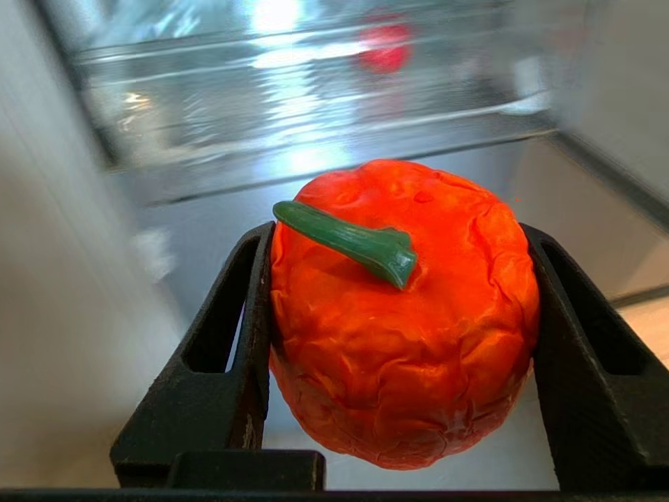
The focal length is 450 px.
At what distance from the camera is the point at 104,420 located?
41.77 inches

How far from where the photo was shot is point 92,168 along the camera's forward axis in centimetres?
66.3

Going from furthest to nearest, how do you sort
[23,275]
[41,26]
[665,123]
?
1. [23,275]
2. [41,26]
3. [665,123]

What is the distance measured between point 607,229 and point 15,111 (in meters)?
1.095

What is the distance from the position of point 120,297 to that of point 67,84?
387 mm

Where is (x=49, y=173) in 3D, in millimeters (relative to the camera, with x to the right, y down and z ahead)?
(-405, -110, 656)

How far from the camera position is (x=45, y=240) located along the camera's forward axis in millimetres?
725

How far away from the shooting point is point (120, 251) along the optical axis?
769 millimetres

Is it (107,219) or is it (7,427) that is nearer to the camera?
(107,219)

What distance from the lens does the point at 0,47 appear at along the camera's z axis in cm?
53.9

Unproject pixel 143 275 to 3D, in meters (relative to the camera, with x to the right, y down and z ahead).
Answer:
(-0.338, 0.043, 0.812)

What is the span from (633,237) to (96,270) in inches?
44.62

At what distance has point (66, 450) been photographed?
1.115 metres

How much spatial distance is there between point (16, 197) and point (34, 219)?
0.139ft

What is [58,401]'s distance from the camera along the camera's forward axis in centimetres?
98.5

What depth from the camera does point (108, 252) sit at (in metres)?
0.763

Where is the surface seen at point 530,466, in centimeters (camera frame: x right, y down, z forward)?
(44.8, 49.3, 99.7)

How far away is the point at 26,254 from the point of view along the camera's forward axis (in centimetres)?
73.5

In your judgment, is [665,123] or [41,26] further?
[41,26]

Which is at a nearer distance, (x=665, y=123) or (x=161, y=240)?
(x=665, y=123)

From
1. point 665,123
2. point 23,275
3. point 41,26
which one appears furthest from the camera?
point 23,275

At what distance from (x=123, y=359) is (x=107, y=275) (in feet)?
0.769

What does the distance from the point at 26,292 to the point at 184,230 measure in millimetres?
338
